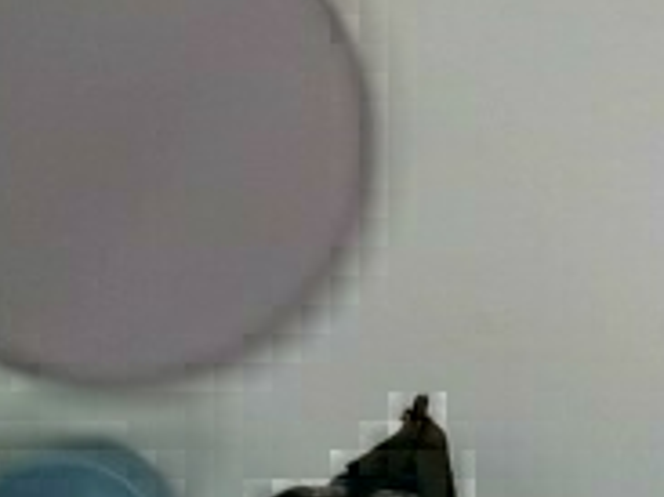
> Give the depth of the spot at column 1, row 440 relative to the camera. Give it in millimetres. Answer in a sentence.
The z-distance from the camera to the spot at column 1, row 440 is 489 mm.
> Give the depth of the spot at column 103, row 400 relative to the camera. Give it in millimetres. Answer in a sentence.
The z-distance from the camera to the spot at column 103, row 400 is 487 mm.
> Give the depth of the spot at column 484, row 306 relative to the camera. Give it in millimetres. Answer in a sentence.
The z-distance from the camera to the spot at column 484, row 306 is 483 mm.
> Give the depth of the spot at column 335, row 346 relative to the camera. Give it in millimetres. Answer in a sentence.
The z-distance from the camera to the spot at column 335, row 346 is 484 mm.
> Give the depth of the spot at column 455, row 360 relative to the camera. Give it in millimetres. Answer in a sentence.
The z-distance from the camera to the spot at column 455, row 360 is 482 mm.
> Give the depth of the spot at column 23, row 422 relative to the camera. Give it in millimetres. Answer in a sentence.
The z-distance from the camera to the spot at column 23, row 422 is 489 mm.
